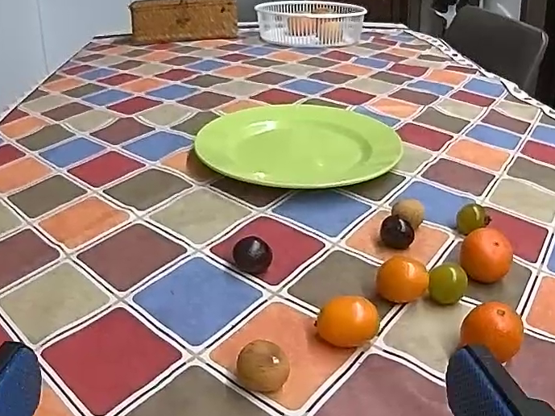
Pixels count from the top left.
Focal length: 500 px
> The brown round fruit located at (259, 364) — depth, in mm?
254
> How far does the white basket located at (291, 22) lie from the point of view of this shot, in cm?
100.8
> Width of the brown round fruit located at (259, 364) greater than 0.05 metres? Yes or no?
no
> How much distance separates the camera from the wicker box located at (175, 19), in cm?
111.2
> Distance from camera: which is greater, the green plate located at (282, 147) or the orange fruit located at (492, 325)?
green plate
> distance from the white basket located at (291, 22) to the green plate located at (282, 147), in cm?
57.0
